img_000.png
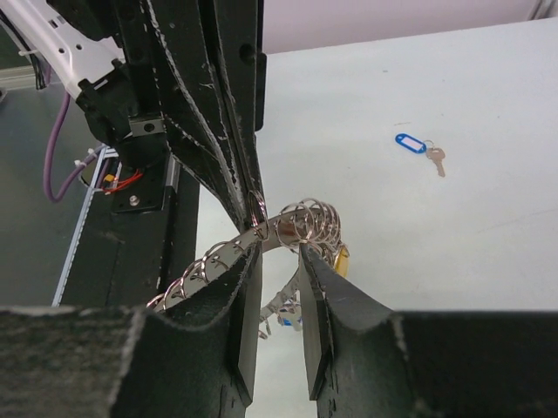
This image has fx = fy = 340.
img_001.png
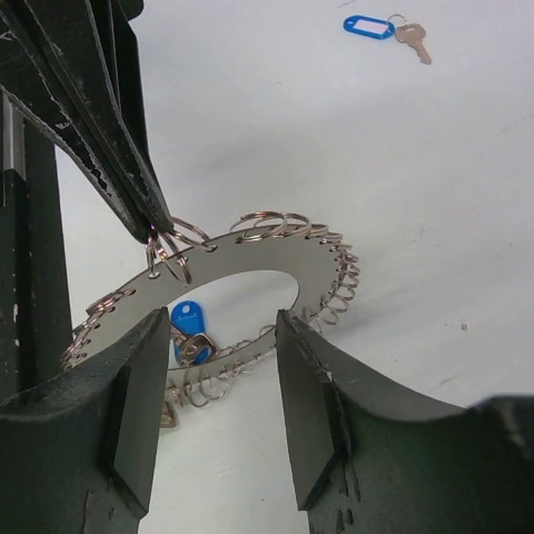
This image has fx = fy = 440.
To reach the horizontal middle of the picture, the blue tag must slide left.
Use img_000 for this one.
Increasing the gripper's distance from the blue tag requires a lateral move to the left.
